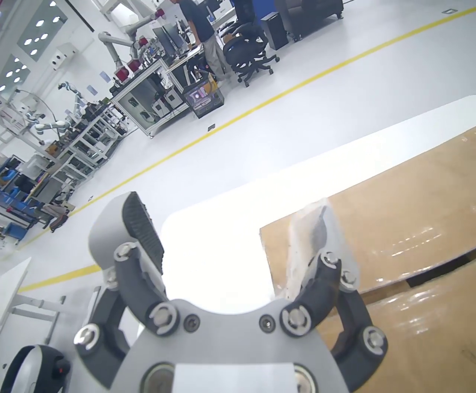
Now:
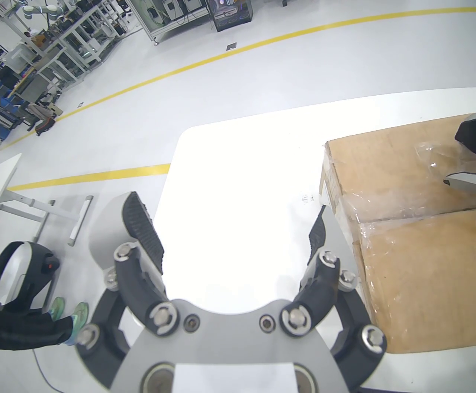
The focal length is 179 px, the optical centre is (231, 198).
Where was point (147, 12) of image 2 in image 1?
[140, 115]
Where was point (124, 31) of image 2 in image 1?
[125, 131]
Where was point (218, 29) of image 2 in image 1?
[198, 117]
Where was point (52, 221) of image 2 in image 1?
[63, 319]
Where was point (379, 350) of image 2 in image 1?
on the gripper
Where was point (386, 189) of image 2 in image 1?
hidden
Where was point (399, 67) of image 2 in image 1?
[356, 106]
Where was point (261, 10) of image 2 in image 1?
[229, 94]
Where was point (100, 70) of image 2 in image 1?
[107, 166]
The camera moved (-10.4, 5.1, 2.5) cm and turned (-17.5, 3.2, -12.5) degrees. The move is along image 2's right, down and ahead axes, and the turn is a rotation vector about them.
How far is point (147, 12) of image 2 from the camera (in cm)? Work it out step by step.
In image 1: (140, 115)
Lens distortion: too large to triangulate
Estimated depth ~ 239.8 cm
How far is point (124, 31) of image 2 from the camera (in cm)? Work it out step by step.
In image 1: (125, 131)
Lens distortion: too large to triangulate
Estimated depth ~ 370.1 cm
